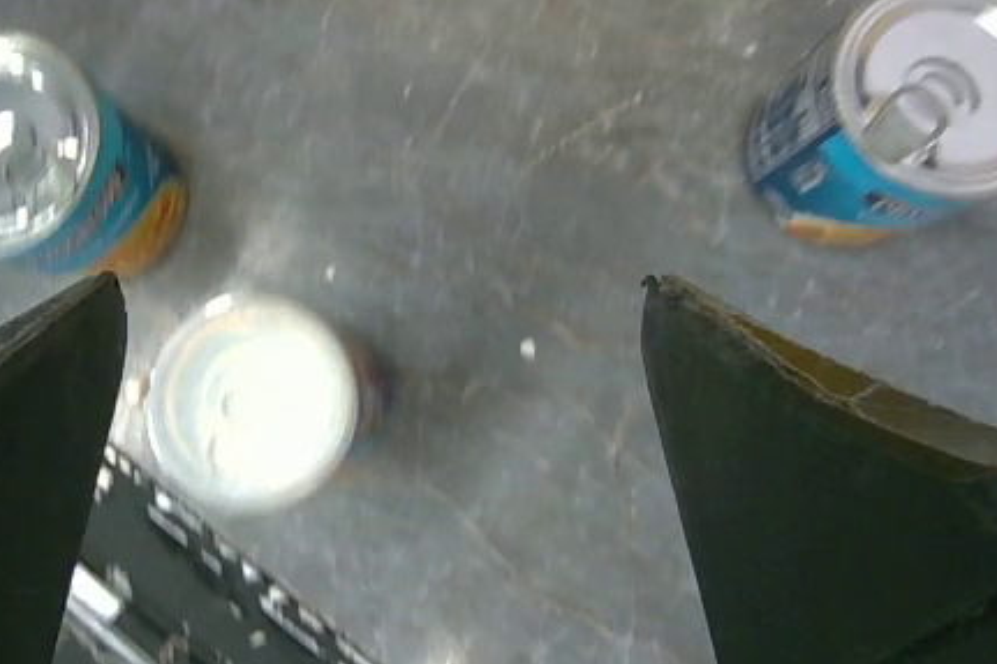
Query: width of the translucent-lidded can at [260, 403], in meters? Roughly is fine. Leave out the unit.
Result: 0.07
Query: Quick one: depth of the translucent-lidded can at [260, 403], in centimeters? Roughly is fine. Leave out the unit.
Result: 28
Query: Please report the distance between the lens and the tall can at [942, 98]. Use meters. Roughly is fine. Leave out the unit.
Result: 0.31
